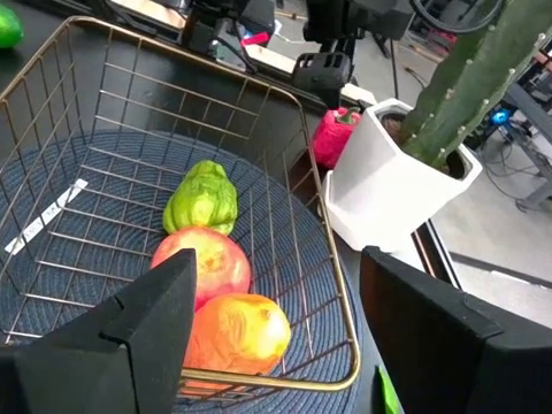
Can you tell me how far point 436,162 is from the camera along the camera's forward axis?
1.314 feet

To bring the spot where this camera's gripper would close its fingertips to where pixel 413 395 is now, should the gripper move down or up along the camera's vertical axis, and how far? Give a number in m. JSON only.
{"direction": "down", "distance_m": 0.022}

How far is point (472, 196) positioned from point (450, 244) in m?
0.781

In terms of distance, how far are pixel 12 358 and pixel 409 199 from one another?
404mm

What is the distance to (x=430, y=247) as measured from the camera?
0.508 meters

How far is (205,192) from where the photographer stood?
31.7cm

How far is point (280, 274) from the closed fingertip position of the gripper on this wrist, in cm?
27.3

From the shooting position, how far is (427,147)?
396 mm

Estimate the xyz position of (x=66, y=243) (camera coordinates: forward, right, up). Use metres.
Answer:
(0.297, -0.174, -0.030)

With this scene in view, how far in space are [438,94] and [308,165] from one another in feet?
0.676

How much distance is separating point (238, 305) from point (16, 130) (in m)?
0.294

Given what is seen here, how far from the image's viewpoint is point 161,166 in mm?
404

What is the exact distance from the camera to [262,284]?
360 mm

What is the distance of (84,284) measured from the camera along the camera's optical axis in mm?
282

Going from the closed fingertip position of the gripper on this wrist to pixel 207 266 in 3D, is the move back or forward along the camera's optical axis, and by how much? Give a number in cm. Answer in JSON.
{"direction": "forward", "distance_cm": 15.4}

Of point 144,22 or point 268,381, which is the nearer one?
point 268,381

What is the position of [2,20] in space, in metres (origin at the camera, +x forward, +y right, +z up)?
(0.390, -0.305, 0.209)

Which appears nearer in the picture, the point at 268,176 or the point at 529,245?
the point at 268,176

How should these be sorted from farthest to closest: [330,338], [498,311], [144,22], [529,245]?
[529,245]
[144,22]
[330,338]
[498,311]

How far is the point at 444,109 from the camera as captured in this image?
37.2 centimetres

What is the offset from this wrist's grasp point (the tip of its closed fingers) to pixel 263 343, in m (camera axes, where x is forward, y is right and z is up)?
(0.106, -0.010, -0.061)

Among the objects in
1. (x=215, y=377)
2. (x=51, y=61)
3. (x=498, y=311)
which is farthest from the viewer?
(x=51, y=61)

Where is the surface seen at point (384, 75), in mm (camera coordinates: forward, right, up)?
(3489, 992, 1210)

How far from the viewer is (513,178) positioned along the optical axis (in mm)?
3322

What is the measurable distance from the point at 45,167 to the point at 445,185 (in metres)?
0.383

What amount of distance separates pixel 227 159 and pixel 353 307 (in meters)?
0.226

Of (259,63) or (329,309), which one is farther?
(259,63)
